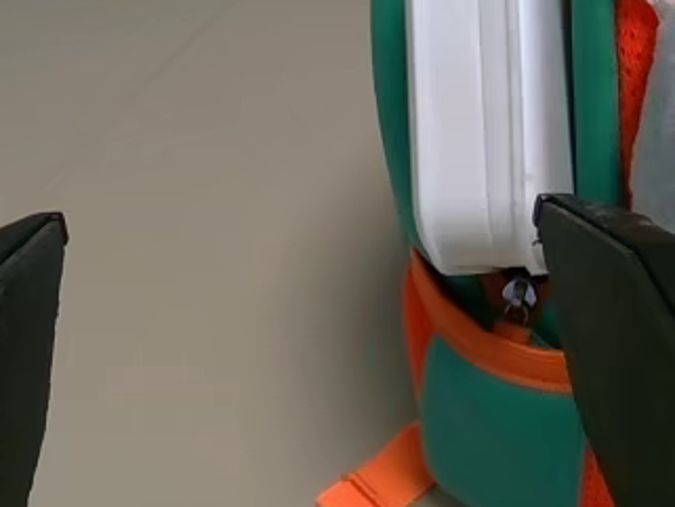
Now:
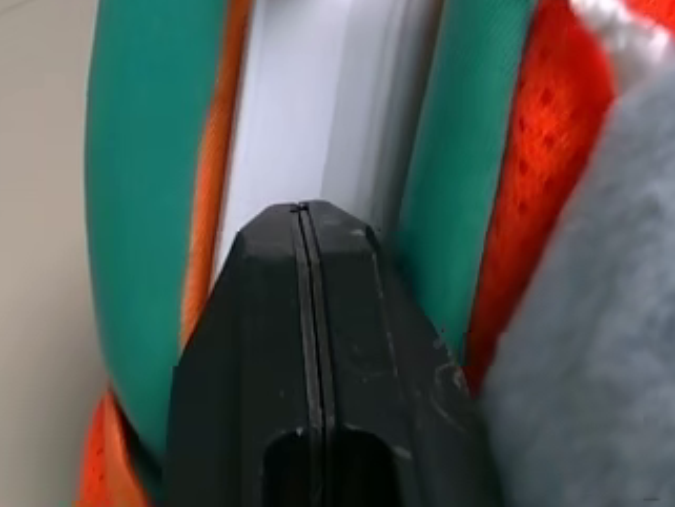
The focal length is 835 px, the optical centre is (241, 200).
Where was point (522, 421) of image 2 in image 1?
[661, 185]
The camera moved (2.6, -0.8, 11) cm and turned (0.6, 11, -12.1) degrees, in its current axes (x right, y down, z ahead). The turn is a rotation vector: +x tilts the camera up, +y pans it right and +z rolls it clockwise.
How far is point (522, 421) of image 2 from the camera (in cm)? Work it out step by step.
In image 1: (661, 185)
Lens distortion: small
Without the rotation = (661, 185) rotated by (-0.6, -11, 12.1) degrees = (470, 260)
Disparity in y = 260 - 421 = -161 px
Pixels from centre = 260 - 200 = 60 px
Depth = (focal length * move down - pixels from centre * move ahead) / disparity = (835 * (-0.8) - 60 * 11) / (-161) = (-668 - 660) / (-161) = -1328 / (-161) = 8.2 cm
